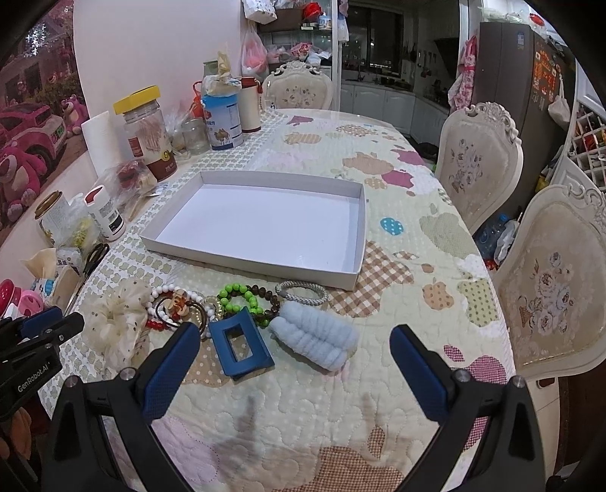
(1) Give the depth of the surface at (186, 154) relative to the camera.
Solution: 60.4 centimetres
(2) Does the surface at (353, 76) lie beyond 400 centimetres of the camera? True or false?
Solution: False
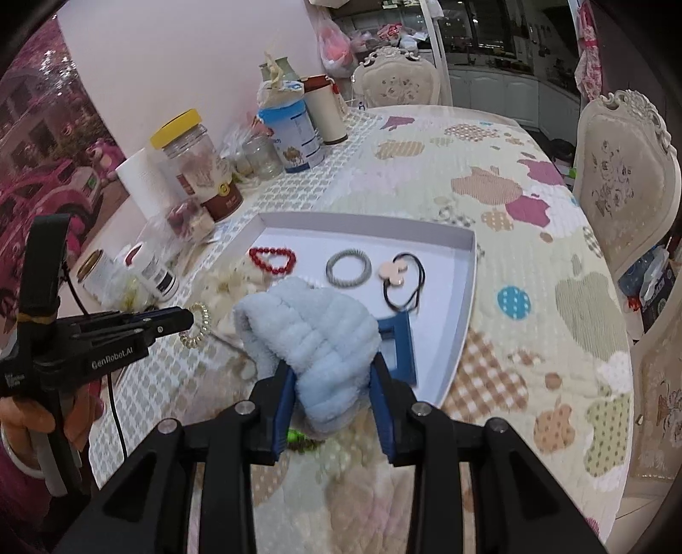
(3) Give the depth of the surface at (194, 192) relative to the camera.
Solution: 46.9 centimetres
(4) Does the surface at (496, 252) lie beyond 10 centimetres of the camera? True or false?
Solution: True
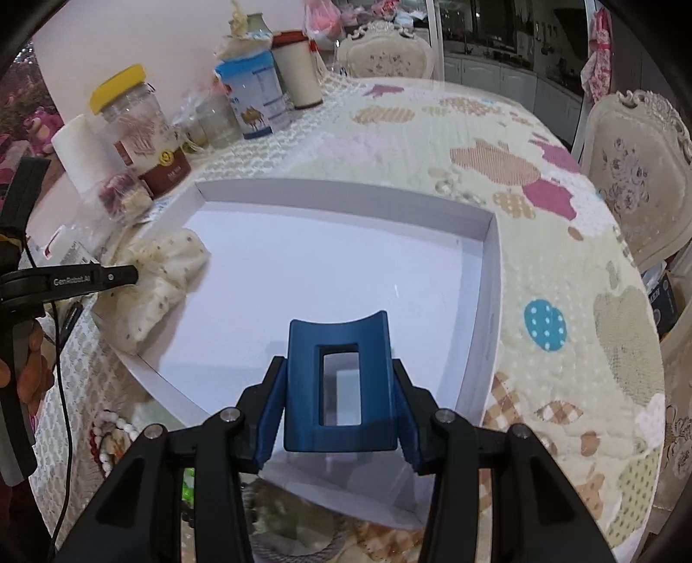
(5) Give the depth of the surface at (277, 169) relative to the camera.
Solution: 31.8 centimetres
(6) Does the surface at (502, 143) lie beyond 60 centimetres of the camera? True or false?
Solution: False
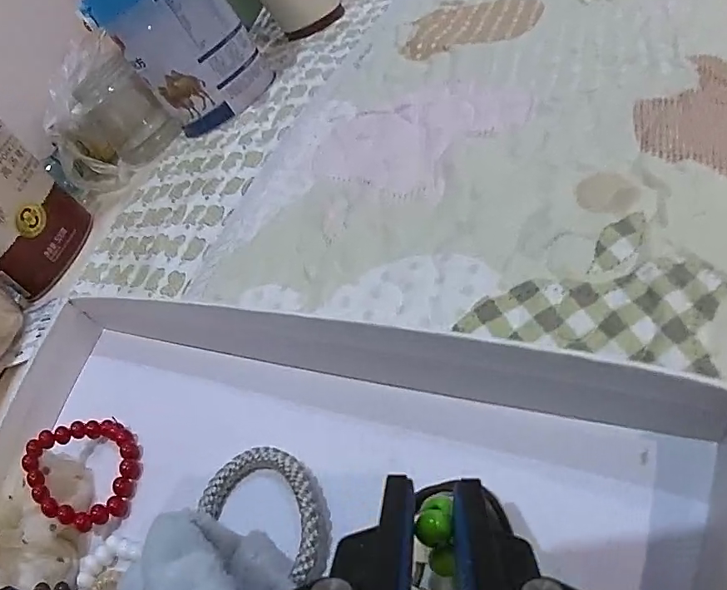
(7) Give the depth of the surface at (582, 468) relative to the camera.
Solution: 13.2 centimetres
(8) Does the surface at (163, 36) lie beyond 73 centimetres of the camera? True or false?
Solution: False
